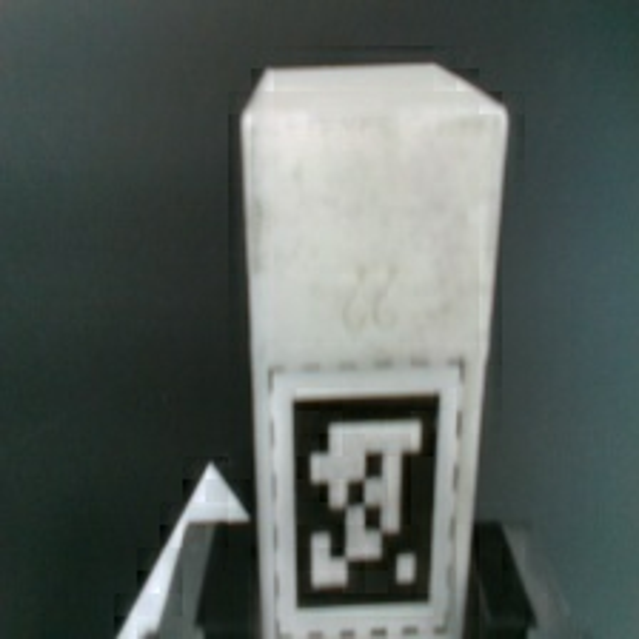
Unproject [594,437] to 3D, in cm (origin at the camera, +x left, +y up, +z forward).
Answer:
(-6.3, -1.6, 10.5)

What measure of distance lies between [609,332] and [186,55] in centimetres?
9.7

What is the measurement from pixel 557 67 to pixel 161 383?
9.0 centimetres

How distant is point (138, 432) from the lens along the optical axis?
9.6 cm

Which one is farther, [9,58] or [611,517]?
[611,517]

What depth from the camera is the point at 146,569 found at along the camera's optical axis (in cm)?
10.0

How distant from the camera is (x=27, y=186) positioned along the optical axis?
8.8 centimetres

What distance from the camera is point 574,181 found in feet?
0.318

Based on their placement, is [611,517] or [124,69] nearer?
[124,69]

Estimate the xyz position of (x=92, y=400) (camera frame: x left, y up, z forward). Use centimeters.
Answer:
(4.8, -1.0, 9.4)

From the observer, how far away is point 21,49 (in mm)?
85

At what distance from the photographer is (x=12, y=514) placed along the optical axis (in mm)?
96

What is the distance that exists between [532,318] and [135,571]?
0.305ft

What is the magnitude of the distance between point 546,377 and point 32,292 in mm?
109

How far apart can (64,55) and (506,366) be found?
3.83 inches

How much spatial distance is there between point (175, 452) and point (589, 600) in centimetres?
10.0

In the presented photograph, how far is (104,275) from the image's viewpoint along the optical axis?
0.091 metres

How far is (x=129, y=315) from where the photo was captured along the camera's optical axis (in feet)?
0.304

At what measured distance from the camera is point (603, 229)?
3.88 inches

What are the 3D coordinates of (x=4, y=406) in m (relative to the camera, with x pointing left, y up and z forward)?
(0.066, -0.011, 0.093)
